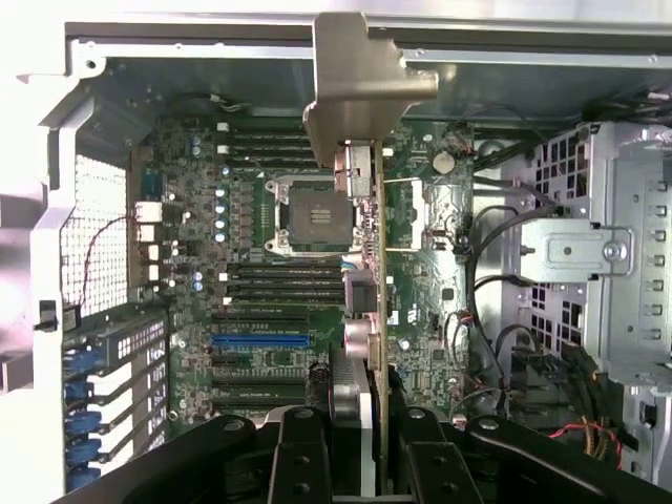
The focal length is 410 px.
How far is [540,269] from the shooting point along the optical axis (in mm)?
310

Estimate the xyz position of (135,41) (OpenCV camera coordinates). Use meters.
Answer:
(-0.113, -0.122, 0.232)

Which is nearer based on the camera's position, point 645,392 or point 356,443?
point 356,443

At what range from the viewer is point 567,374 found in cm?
31.8

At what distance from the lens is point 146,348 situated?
0.340 meters

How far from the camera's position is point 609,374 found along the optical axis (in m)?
0.287

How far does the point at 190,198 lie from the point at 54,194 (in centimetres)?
14.0

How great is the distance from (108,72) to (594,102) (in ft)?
1.139

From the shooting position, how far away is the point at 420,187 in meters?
0.336

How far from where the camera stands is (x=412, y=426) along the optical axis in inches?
3.94

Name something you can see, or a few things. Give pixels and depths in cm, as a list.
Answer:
- CPU socket (312, 215): 38.2 cm
- motherboard (253, 198): 38.3 cm
- gpu (375, 305): 12.8 cm
- drive cage (620, 261): 30.9 cm

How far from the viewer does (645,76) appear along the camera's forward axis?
0.258m

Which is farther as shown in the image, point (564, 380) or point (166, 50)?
point (564, 380)

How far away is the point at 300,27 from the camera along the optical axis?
230 millimetres

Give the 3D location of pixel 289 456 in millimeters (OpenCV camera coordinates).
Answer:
(-9, 41, 84)

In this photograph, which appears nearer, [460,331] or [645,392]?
[645,392]

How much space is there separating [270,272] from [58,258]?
0.590ft

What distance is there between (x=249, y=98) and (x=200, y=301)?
18.8 centimetres
